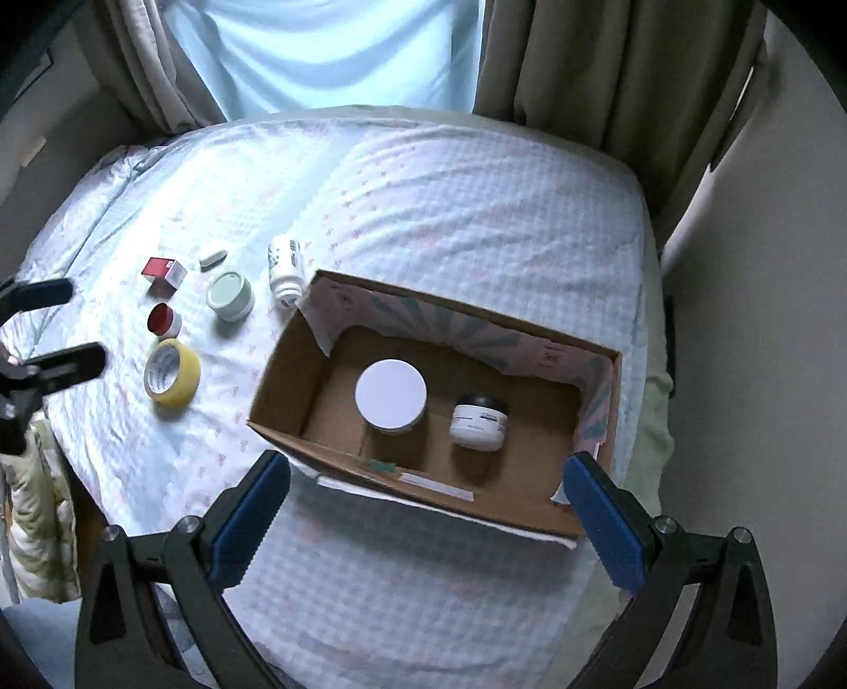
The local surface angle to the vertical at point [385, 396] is 88 deg.
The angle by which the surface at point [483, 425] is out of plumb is 74 deg.
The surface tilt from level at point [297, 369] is 79 deg.
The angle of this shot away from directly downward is 24 deg.
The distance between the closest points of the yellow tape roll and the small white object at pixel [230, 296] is 64 mm.
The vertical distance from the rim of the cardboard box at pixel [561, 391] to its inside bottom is 91 mm.
